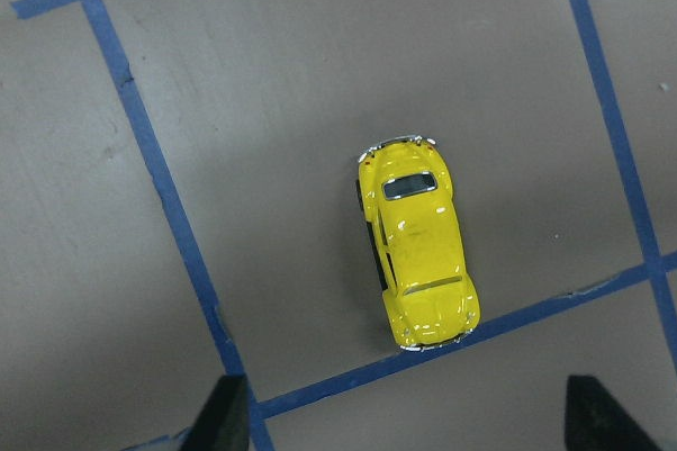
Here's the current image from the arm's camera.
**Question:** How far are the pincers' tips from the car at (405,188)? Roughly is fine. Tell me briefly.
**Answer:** 110 millimetres in a straight line.

